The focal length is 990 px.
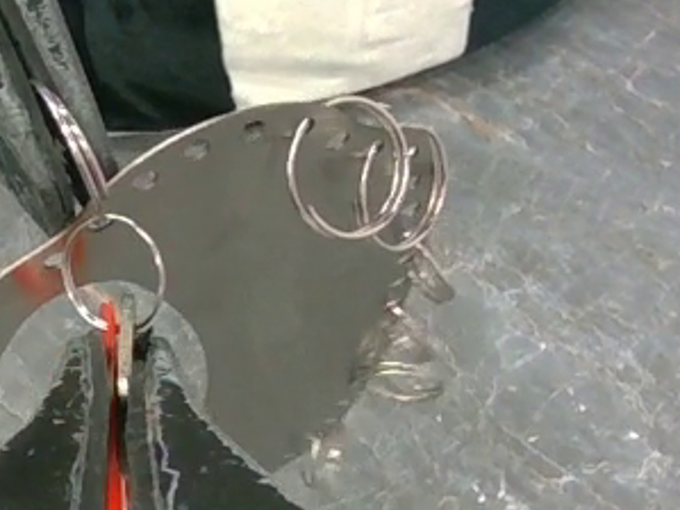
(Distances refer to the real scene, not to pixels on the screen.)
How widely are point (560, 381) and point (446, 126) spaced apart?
200mm

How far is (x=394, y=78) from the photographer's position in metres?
0.675

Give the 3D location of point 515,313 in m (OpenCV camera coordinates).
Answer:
(0.093, 0.032, 0.573)

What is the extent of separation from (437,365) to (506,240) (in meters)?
0.098

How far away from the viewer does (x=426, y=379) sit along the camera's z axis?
54.4 centimetres

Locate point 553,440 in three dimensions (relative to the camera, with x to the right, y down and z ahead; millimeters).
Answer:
(103, 92, 522)

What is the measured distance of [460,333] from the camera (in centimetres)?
56.4

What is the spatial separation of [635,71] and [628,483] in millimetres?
308

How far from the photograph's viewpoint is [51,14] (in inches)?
5.44

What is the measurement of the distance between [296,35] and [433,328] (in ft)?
0.658

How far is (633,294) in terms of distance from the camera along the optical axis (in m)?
0.583

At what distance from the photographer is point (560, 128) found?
0.669m

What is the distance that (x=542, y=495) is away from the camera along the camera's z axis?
0.502 meters

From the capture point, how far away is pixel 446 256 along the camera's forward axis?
1.964ft

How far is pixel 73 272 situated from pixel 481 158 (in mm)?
527

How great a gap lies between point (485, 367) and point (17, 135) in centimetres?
43.6

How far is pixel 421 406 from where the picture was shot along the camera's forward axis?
20.97 inches

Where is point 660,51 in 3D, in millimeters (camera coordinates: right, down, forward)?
(209, -137, 717)
